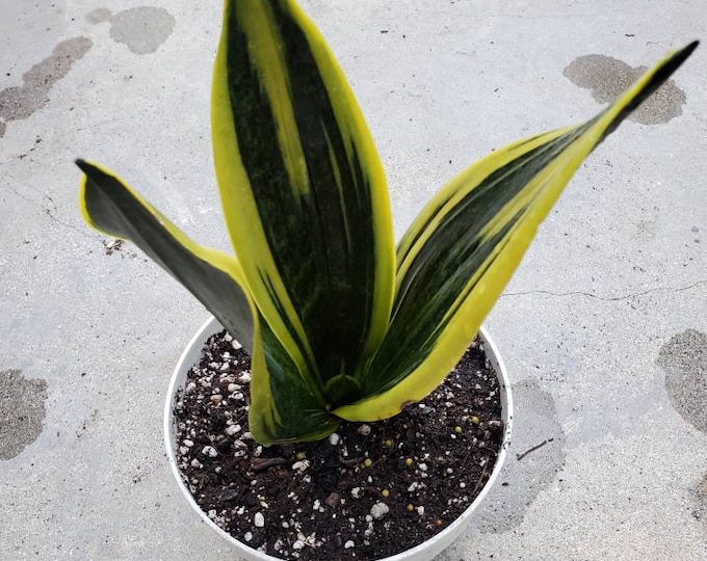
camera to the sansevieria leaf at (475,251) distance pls The depth is 444 mm.
